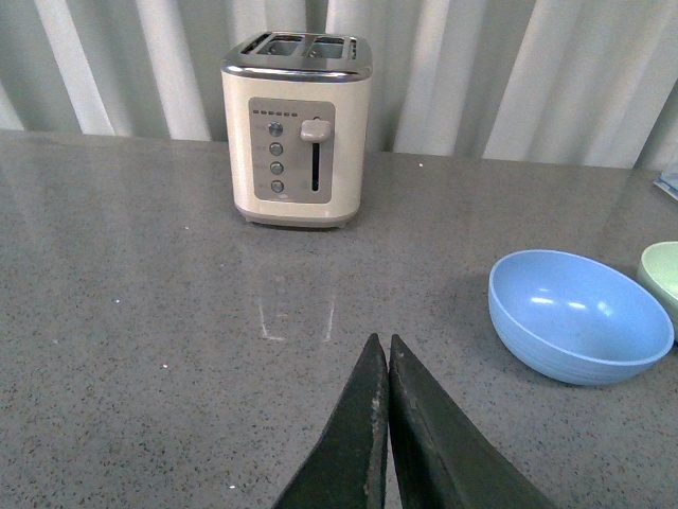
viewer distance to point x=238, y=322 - 14 inches
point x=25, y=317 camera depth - 14 inches
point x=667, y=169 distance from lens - 26 inches
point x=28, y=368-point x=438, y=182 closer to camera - point x=28, y=368
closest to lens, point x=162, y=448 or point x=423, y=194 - point x=162, y=448
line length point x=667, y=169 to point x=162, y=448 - 31 inches
